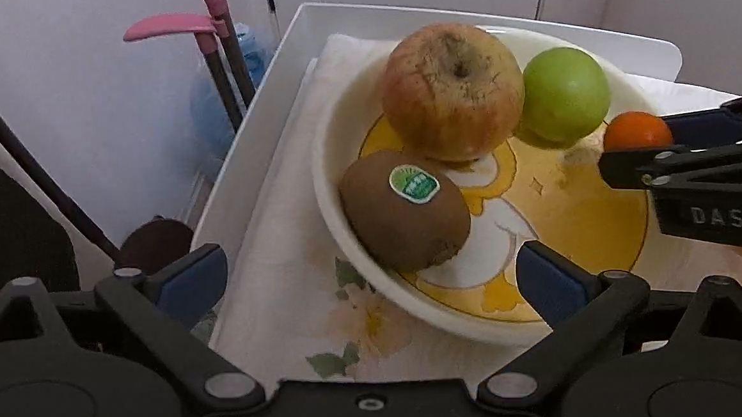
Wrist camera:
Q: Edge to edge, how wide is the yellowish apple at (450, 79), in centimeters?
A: Something like 6.9 cm.
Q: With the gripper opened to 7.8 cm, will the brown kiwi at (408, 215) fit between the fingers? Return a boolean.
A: true
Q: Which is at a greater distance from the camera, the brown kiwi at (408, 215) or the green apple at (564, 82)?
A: It would be the green apple.
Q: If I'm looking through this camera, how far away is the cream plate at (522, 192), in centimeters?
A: Somewhere near 24.0 cm.
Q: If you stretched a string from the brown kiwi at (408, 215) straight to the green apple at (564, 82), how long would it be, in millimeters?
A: About 112 mm.
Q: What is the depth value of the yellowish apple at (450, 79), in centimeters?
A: Depth: 21.3 cm.
